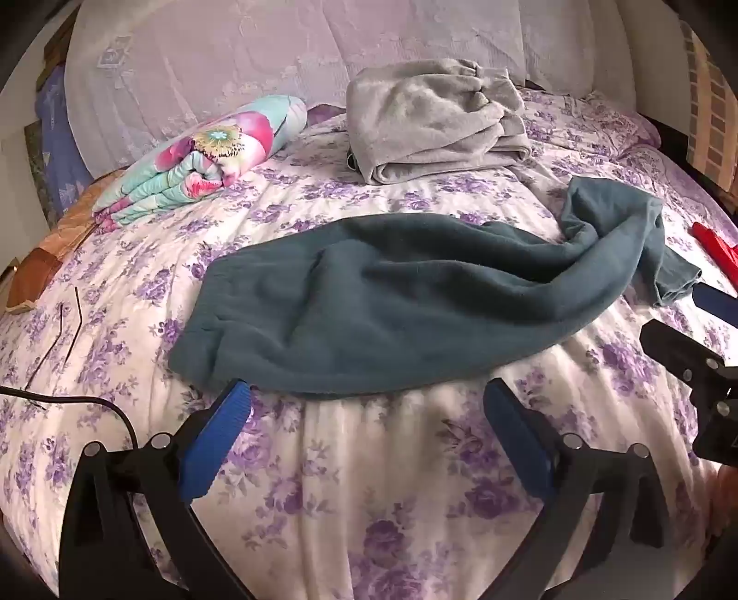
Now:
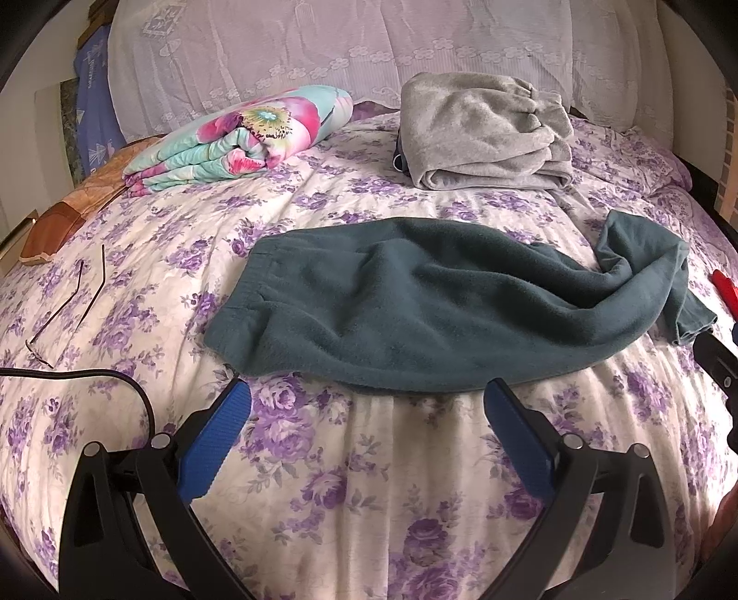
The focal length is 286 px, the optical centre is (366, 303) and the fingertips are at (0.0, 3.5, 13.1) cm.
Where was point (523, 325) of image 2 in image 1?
[476, 310]
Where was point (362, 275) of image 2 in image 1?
[310, 282]
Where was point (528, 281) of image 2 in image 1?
[478, 264]
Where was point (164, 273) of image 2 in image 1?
[133, 306]
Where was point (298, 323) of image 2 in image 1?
[247, 339]
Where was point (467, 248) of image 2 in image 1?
[414, 239]
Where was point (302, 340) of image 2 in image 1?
[251, 355]
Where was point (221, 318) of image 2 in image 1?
[181, 343]
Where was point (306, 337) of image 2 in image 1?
[255, 352]
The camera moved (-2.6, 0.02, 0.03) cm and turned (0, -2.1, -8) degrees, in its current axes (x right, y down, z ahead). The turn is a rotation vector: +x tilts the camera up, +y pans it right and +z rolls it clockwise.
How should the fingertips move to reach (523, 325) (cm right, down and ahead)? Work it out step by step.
Match in image 1: (476, 310)
Lens distortion: too large to triangulate
Depth by eye ≈ 15.0 cm
Right of the camera ≈ 9.3 cm
Down from the camera ≈ 1.3 cm
Offset = (right, down, depth) - fingertips = (9.3, 1.3, 15.0) - (0.0, 3.5, 13.1) = (9.3, -2.2, 1.9) cm
If I closed now, would that point be between the fingertips? no
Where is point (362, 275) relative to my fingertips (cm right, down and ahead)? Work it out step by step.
Match in image 1: (310, 282)
Lens distortion: small
Corrected for the turn = (310, 282) rotated by (0, 2.1, 8) degrees = (324, 275)
Shift in x = 324 - 362 = -38 px
Pixels from centre = 324 - 366 = -42 px
Depth = (focal length · move right - pixels from centre · move ahead) / shift = (286 · (-2.6) - (-42) · 0.03) / (-38) = (-743.6 - (-1.26)) / (-38) = -742.34 / (-38) = 19.5 cm
Right of the camera = (x - centre x) · depth / focal length = (362 - 366) · 19.5 / 286 = -0.3 cm
Down from the camera = (y - centre y) · depth / focal length = (275 - 303) · 19.5 / 286 = -1.9 cm
Offset = (right, down, depth) - fingertips = (-0.3, -1.9, 19.5) - (0.0, 3.5, 13.1) = (-0.3, -5.4, 6.4) cm
If I closed now, would that point be between the fingertips? no
